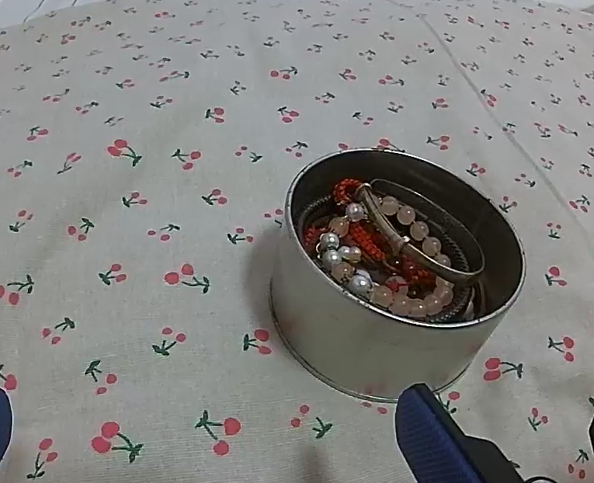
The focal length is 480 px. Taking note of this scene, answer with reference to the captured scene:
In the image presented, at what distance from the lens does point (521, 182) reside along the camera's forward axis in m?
0.269

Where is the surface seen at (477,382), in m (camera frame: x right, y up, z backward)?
(0.078, -0.057, -0.184)

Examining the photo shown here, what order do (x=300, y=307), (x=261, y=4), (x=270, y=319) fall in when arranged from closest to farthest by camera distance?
(x=300, y=307) → (x=270, y=319) → (x=261, y=4)

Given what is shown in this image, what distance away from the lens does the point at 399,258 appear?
0.638 feet

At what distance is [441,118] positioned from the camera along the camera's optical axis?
12.11 inches

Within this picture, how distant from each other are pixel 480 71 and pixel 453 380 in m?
0.270

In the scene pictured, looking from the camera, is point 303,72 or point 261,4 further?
point 261,4

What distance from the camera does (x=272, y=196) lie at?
240 mm

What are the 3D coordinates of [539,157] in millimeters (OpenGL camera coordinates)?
(164, 55, -287)

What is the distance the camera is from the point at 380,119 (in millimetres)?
303

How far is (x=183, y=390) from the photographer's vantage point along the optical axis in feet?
0.534

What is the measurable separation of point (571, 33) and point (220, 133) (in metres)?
0.415

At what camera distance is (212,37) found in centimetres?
34.1

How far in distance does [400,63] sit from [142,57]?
0.195 metres

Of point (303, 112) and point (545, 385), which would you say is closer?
point (545, 385)

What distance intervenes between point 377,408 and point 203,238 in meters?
0.107

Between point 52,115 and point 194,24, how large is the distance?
0.542 feet

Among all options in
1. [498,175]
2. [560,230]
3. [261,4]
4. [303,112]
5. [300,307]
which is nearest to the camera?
[300,307]

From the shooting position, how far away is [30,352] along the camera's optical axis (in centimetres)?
16.8

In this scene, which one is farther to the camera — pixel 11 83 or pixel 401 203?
pixel 11 83

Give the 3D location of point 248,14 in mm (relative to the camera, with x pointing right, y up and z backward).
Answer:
(-35, 197, -381)

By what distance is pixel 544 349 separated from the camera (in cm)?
19.2

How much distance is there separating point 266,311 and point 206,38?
0.243m
